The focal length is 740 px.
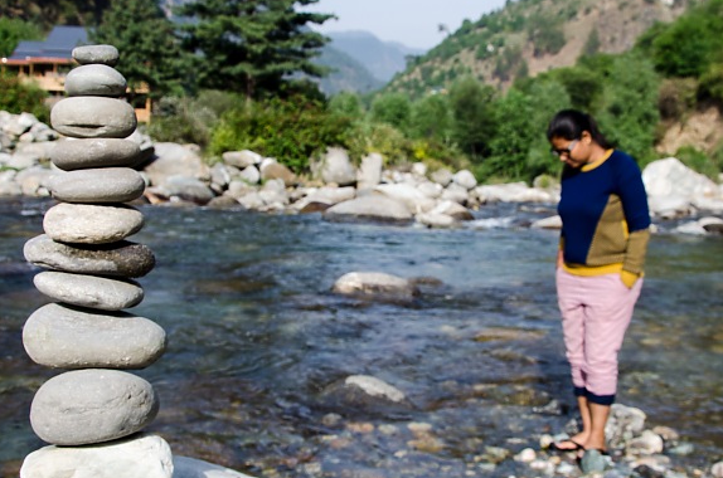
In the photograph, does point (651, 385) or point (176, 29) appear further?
point (176, 29)

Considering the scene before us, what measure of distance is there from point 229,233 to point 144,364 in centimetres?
1412

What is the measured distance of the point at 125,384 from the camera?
290 centimetres

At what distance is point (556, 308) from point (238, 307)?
4.41 metres

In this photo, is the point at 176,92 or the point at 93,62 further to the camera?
the point at 176,92

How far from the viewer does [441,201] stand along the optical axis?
2370cm

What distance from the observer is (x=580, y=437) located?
17.6 feet

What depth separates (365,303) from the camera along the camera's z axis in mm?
10338

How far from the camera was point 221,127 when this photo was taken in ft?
90.9

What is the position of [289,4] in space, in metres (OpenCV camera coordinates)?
(-3.20, -10.34, 32.81)

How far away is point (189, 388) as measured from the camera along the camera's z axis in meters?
6.59

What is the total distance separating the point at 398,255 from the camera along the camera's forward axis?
1501 cm

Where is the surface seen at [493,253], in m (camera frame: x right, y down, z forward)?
(2.76, 0.31, 15.80)

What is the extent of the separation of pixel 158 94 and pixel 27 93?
8.55 meters

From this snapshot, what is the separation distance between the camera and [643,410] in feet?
20.8

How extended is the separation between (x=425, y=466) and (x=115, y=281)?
2.86 m

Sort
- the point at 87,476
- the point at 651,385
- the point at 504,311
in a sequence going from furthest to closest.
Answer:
the point at 504,311, the point at 651,385, the point at 87,476

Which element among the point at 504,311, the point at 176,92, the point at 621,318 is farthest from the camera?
the point at 176,92

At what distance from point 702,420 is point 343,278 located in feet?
20.0

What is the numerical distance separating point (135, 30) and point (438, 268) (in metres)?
36.0

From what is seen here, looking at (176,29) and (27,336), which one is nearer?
(27,336)

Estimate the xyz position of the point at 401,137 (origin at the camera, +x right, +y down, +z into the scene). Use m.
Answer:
(1.67, -4.33, 31.98)

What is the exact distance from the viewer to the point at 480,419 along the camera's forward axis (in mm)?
6064
